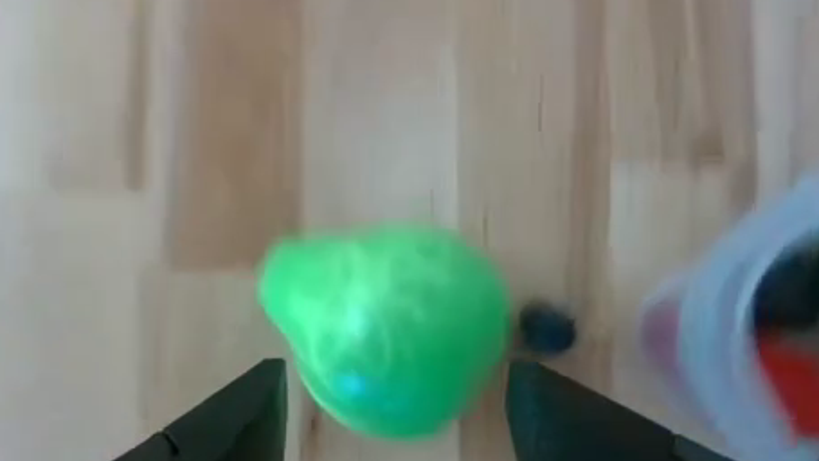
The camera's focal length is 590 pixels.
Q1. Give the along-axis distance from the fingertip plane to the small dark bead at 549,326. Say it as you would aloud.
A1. five centimetres

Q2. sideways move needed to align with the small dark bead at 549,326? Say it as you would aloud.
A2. right: four centimetres

